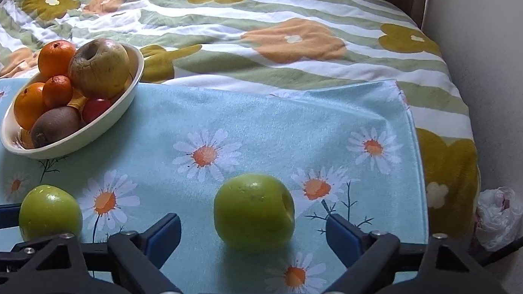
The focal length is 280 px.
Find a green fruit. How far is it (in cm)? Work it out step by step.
Pixel: (253, 206)
Endpoints: (213, 212), (294, 212)
Apparent size = 294 − 213 = 81 px
Real size ≈ 5.0 cm
Depth = focal length × real size ÷ apparent size = 280 × 5.0 ÷ 81 = 17.3 cm
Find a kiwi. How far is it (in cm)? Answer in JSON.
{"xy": [58, 123], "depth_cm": 21.7}
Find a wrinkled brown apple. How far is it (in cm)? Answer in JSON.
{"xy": [98, 71], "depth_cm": 24.7}
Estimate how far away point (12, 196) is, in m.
0.212
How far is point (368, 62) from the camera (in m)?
0.625
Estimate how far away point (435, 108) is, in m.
0.493
